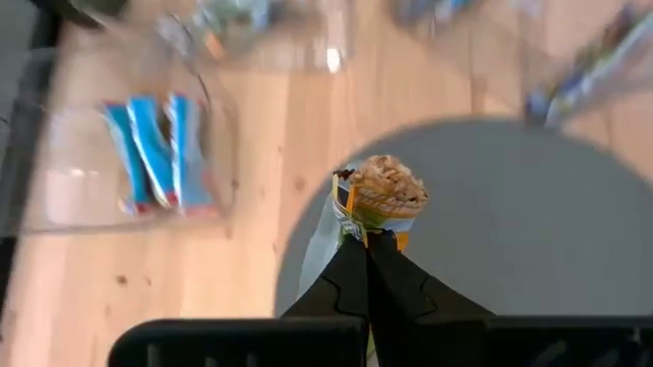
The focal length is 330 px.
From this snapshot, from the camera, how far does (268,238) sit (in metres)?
0.33

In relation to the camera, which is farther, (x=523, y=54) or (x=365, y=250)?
(x=523, y=54)

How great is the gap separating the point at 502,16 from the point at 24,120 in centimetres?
54.6

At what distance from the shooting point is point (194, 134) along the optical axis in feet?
1.13

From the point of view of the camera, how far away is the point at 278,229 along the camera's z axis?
333mm

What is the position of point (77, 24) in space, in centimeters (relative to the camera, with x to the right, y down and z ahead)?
(-31.5, -20.2, 40.8)

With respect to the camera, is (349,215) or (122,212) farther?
(122,212)

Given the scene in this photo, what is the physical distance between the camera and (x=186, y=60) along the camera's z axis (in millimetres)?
387

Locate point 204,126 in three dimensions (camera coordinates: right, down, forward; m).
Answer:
(-0.138, -0.067, 0.365)

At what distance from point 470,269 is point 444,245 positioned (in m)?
0.03

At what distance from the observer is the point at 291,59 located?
367 millimetres

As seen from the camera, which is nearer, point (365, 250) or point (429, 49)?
point (365, 250)

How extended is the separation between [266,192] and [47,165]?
27.5 cm

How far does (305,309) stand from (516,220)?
29.9cm

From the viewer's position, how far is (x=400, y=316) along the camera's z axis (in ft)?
0.21

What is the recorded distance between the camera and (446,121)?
328 mm

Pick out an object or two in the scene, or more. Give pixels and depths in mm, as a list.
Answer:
- tan granola bar [377,205]: 103 mm

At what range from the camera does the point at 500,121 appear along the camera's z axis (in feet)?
1.05
